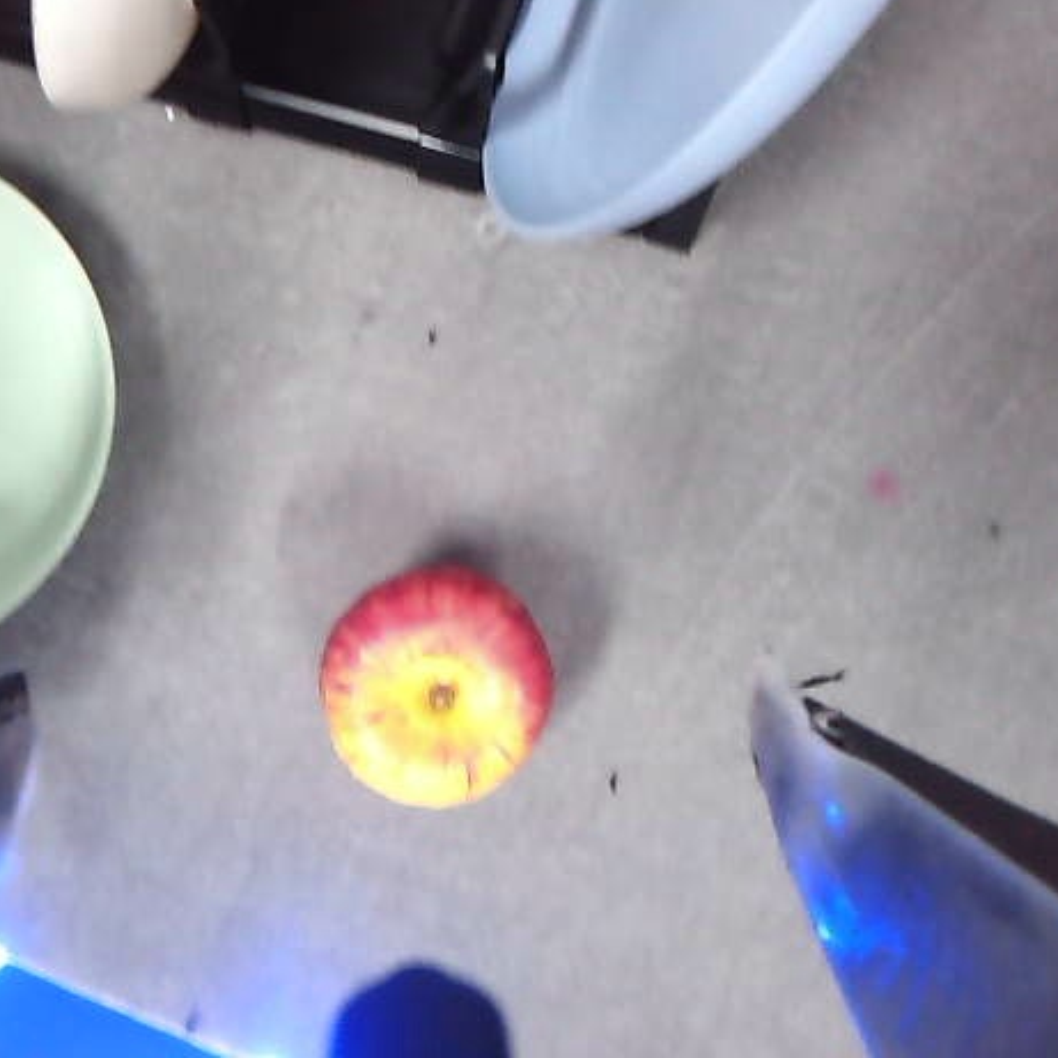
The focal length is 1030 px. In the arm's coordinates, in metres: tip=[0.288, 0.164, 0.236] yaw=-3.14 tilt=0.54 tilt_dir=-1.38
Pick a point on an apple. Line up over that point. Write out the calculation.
Apple: pixel (439, 668)
Spot straight below the gripper: (459, 686)
Gap right in the picture ≈ -0.006 m
Gap up in the picture ≈ 0.005 m
Picture right, in the arm's axes = (cos(yaw), sin(yaw)) = (cos(-3.14), sin(-3.14)) = (-1.000, -0.002)
Picture up, in the arm's axes = (-sin(yaw), cos(yaw)) = (0.002, -1.000)
Move = gap right × picture right + gap up × picture up = -0.006 × (-1.000, -0.002) + 0.005 × (0.002, -1.000) = (0.006, -0.005) m
Target = tip + move = (0.288, 0.164) + (0.006, -0.005) = (0.294, 0.159) m
Length of the move = √(0.006² + (-0.005)²) = 0.008 m
Lined up already (within 0.02 m)? 0.008 < 0.02, so yes
